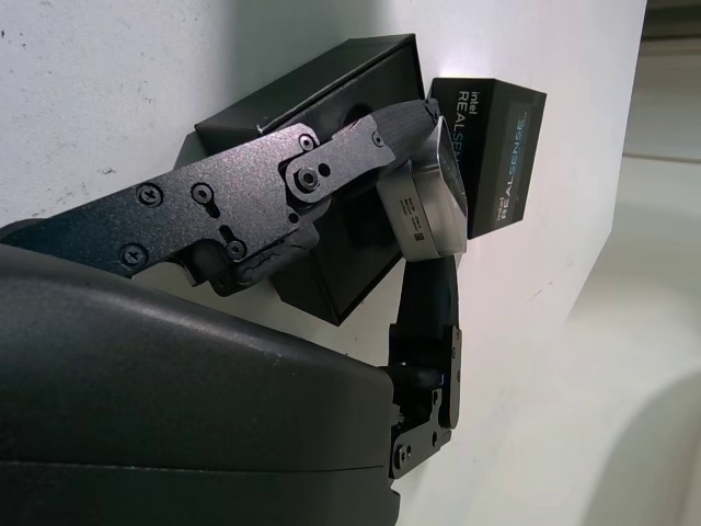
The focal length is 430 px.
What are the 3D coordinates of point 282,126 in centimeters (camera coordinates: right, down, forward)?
(-2.4, -4.2, 13.2)

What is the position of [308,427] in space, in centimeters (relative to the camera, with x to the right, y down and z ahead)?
(-0.9, 2.8, 7.3)

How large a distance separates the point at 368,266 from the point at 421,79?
0.08 metres

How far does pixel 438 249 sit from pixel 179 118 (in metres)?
0.10

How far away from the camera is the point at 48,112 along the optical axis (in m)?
0.12

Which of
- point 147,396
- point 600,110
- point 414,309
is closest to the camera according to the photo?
point 147,396

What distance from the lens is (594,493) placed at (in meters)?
0.68

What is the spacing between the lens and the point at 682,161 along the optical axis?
1103 millimetres

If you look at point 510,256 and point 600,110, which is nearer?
point 510,256

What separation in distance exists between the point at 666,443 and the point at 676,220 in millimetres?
520

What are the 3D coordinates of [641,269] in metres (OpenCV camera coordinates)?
(0.600, 0.010, 0.909)

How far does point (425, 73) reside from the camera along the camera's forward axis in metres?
0.24

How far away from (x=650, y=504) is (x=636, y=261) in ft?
1.58

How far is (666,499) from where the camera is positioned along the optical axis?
0.67m

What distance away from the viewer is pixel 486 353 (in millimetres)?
470

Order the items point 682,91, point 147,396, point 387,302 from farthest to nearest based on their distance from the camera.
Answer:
point 682,91
point 387,302
point 147,396

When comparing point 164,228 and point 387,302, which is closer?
point 164,228

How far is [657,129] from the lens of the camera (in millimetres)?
1216

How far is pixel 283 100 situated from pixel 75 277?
0.353 feet

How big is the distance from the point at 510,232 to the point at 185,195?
40.6cm

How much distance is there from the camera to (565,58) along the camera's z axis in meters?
0.43

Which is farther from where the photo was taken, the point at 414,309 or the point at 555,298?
the point at 555,298

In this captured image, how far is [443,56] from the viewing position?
254 millimetres
